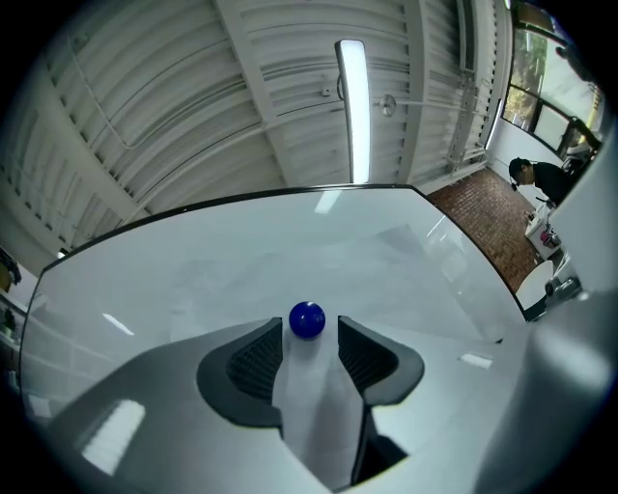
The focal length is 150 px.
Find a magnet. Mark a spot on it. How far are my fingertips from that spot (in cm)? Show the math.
Where the fingertips would meet: at (319, 313), depth ≈ 11.0 cm
Magnet: at (307, 319), depth ≈ 10.4 cm
Ahead = object depth - fingertip depth = 10.4 - 11.0 = -0.6 cm
Right of the fingertips ≈ -0.9 cm
Down from the fingertips ≈ 0.2 cm
Distance = sqrt(ahead^2 + right^2 + down^2) = sqrt((-0.6)^2 + (-0.9)^2 + 0.2^2) = 1.1 cm
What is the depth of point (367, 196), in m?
0.262
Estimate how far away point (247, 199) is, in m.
0.216
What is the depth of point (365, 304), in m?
0.129
